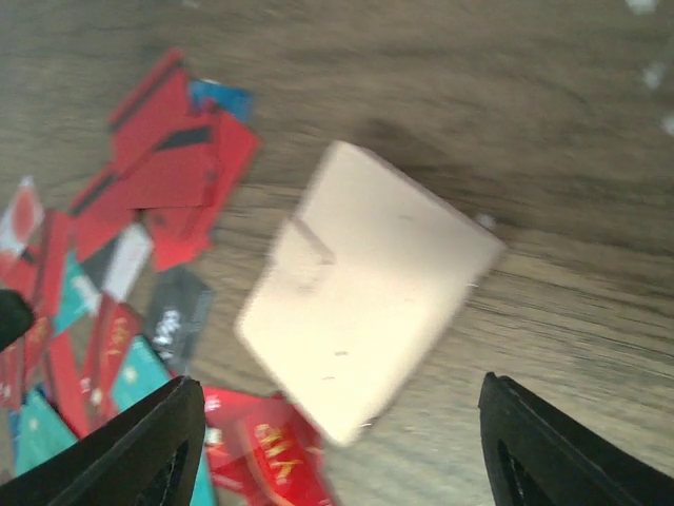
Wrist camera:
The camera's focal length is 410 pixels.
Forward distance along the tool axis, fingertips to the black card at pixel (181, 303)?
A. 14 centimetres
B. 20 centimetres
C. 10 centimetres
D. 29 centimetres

A

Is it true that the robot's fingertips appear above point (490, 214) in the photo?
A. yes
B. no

B

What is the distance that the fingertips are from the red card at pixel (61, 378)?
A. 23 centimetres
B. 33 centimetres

B

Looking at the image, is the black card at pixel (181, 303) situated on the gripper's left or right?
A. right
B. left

B

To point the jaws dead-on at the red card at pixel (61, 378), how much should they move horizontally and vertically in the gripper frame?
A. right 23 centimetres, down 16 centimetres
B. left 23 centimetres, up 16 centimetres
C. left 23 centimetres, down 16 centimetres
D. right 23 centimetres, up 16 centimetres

C

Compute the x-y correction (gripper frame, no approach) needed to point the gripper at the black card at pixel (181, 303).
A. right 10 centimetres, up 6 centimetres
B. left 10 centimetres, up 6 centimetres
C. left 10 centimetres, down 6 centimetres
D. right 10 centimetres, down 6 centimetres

C

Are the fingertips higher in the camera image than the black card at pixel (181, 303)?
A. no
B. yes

A

